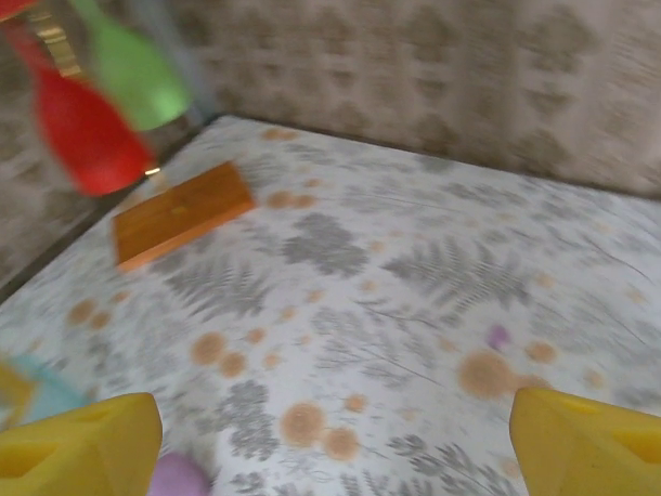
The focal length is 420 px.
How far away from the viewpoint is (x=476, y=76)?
1.623ft

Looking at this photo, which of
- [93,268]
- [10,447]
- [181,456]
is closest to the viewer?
[10,447]

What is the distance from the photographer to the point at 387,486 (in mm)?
340

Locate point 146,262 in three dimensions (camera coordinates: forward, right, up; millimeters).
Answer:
(595, -259, -21)

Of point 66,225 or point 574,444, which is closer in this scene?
point 574,444

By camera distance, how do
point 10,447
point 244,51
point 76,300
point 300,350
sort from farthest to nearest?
point 244,51, point 76,300, point 300,350, point 10,447

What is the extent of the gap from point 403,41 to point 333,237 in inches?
10.10

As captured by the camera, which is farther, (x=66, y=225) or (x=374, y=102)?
(x=66, y=225)

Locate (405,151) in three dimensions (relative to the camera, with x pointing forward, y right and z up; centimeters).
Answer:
(64.7, 11.5, 14.8)

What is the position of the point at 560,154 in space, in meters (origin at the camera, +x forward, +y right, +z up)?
(0.502, 0.275, 0.112)

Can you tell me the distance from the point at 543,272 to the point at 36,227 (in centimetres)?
75.8

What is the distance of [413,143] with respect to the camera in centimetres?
62.7

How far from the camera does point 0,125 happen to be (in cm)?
61.8

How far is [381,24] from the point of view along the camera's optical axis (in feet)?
1.701

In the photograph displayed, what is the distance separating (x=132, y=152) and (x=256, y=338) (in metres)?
0.233

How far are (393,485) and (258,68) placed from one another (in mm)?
642

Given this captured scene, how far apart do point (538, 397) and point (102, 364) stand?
0.527 meters

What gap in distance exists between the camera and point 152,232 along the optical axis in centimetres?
61.0

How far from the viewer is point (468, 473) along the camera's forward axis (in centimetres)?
33.3

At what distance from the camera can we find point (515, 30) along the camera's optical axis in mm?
435

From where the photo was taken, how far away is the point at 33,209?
0.685 m

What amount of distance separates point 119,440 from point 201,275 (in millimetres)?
493

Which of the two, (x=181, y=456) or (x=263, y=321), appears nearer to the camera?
(x=181, y=456)
